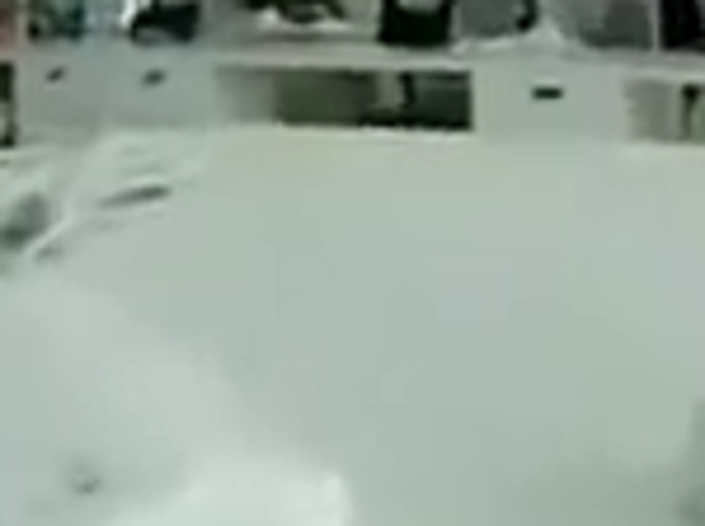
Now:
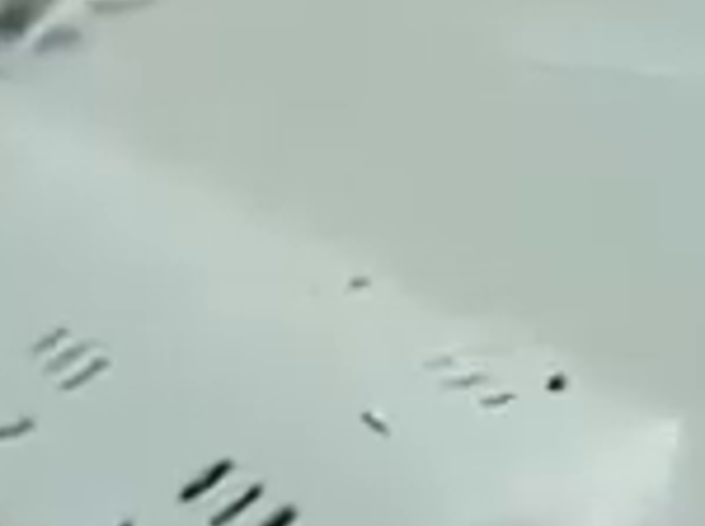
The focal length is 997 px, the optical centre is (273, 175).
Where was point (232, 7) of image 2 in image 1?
[188, 230]
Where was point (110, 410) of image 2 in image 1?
[165, 441]
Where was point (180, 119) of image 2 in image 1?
[161, 311]
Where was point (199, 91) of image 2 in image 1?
[172, 292]
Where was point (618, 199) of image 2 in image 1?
[465, 359]
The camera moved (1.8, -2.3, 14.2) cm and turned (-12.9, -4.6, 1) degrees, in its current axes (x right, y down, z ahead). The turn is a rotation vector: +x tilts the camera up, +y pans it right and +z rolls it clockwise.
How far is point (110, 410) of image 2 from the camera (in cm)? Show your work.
In image 1: (165, 441)
Lens distortion: too large to triangulate
Depth ≈ 14.9 cm
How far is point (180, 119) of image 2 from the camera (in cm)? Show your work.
In image 1: (161, 311)
Lens distortion: small
With the camera's turn undone = (161, 311) rotated by (12.9, 4.6, -1) degrees = (243, 86)
Shift in x = 243 - 180 = 63 px
Pixels from centre = 243 - 273 = -30 px
Depth = (focal length · move right - pixels from centre · move ahead) / shift = (997 · 1.8 - (-30) · 14.2) / 63 = (1794.6 - (-426)) / 63 = 2220.6 / 63 = 35.2 cm
